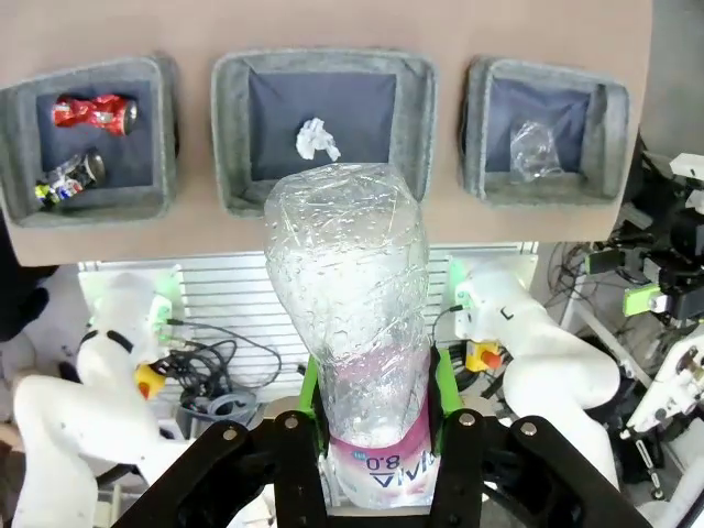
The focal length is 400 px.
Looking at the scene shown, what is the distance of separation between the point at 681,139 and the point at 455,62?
2024 mm

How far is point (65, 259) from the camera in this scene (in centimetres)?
56.6

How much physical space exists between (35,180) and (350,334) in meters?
0.651

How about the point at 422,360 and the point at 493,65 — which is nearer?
the point at 422,360

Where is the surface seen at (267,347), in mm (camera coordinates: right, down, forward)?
(-207, 182, 909)

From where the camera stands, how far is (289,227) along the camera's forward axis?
105 millimetres

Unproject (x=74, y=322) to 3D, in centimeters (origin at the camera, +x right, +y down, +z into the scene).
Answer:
(-135.6, 25.7, 157.2)

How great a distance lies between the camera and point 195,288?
31.51 inches

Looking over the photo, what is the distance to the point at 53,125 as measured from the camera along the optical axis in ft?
1.480

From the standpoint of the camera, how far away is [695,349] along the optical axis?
52.93 inches

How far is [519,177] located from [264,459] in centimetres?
65.2

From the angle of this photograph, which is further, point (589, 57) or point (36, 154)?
point (589, 57)

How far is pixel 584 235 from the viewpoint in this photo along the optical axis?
73.3 cm

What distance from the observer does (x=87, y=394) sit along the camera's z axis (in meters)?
0.481

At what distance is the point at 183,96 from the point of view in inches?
19.18

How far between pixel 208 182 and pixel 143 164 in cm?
10.5

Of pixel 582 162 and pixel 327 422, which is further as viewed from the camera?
pixel 582 162
